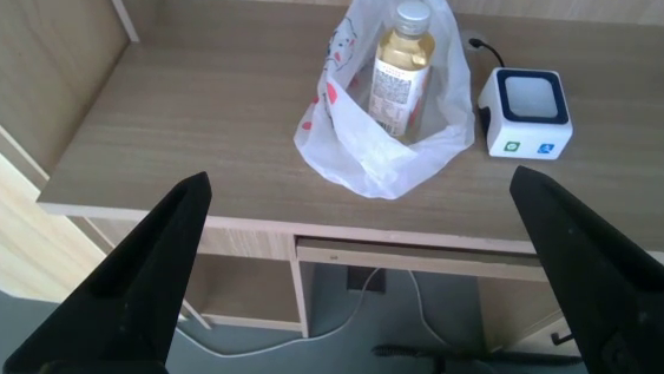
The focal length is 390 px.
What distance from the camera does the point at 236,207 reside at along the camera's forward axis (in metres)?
0.462

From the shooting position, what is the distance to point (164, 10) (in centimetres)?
69.6

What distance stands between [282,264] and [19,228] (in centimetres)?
57.7

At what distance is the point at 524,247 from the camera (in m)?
0.456

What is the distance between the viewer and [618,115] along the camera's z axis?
1.897 feet

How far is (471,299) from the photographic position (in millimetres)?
1117

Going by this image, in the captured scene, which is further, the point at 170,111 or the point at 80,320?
the point at 170,111

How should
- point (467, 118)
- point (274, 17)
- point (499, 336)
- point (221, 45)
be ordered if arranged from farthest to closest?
point (499, 336) → point (274, 17) → point (221, 45) → point (467, 118)

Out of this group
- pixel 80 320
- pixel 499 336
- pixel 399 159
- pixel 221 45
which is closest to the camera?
pixel 80 320

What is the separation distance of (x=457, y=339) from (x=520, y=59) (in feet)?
2.406

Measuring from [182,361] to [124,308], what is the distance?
108.1cm

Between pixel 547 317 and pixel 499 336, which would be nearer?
pixel 547 317

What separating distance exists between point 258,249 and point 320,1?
0.455 m

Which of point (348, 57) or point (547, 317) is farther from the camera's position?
point (547, 317)

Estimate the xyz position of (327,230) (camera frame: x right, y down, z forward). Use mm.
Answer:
(-7, 51, 456)

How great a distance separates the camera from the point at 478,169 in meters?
0.510

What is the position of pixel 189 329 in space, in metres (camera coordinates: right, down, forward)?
(-0.389, 0.387, 1.045)

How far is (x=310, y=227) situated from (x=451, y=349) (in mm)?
775

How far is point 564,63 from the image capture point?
64.7 cm

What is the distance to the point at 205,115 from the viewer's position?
54.8cm

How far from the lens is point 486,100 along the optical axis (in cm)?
53.6

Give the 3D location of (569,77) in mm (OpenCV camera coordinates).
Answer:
(367, -170, 627)

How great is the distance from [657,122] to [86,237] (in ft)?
2.863
